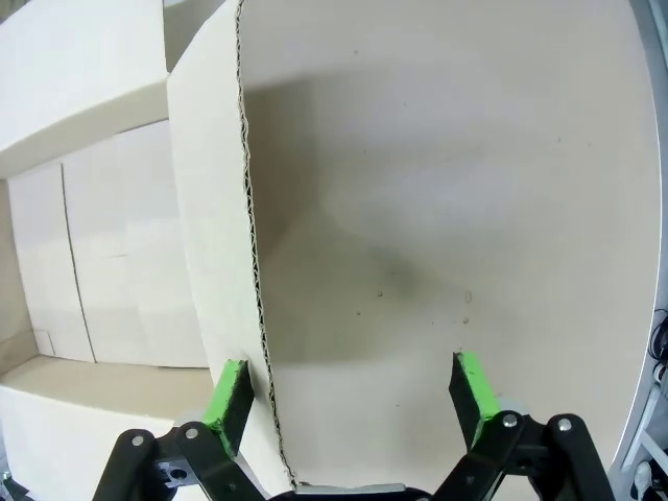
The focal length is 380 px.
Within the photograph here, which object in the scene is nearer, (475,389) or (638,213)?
(475,389)

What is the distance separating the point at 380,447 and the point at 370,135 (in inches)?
11.93

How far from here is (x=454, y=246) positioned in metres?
0.309

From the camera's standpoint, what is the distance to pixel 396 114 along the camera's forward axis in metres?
0.293

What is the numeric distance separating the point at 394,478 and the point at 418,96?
383 mm

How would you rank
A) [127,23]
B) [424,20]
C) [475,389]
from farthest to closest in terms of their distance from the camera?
[424,20]
[127,23]
[475,389]

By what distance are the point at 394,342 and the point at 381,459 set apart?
0.458 feet

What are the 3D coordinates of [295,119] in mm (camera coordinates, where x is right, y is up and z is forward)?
(-33, 120, 304)

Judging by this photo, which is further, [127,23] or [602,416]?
[602,416]

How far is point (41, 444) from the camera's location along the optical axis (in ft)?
0.950

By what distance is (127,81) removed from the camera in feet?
0.693

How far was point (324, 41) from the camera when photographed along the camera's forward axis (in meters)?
0.287

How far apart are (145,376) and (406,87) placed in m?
0.373

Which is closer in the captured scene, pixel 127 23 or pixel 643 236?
pixel 127 23

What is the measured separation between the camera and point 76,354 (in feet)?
1.256

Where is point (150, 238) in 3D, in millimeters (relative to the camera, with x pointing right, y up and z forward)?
(-178, 22, 335)

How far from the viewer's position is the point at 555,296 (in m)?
0.305

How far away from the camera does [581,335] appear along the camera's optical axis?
0.309 m

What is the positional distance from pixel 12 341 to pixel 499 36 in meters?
0.644

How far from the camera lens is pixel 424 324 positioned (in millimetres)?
325

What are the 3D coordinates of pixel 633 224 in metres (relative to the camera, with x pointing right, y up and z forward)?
(0.286, 0.035, 0.282)

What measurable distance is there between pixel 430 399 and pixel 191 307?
24.7cm

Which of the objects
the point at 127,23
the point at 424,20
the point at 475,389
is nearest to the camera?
the point at 475,389
